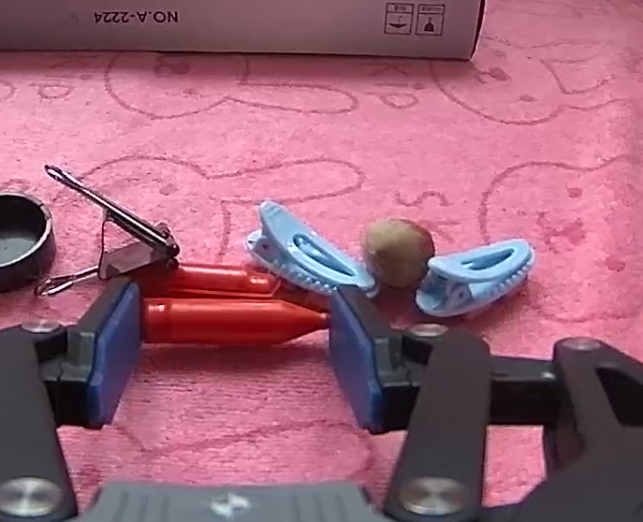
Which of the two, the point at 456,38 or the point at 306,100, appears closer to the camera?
the point at 306,100

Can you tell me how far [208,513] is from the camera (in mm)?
59

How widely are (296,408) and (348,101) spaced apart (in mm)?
146

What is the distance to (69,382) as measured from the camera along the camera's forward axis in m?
0.09

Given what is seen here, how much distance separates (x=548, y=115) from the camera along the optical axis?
0.27 metres

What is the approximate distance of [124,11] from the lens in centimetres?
27.6

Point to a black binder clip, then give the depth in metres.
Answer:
(135, 249), 0.181 metres

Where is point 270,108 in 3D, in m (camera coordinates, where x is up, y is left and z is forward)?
(0.058, 0.019, 0.264)

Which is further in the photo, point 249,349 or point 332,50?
point 332,50

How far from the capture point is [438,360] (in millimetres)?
94

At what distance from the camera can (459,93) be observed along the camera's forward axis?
282mm

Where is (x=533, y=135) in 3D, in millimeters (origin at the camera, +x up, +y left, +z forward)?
(46, -83, 260)

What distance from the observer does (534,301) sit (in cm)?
19.4

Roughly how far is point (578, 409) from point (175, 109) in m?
0.21

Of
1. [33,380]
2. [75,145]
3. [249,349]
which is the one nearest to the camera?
[33,380]

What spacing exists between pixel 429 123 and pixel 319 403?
0.449ft

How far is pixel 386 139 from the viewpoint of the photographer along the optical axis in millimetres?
253

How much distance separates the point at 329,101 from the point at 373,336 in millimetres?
178
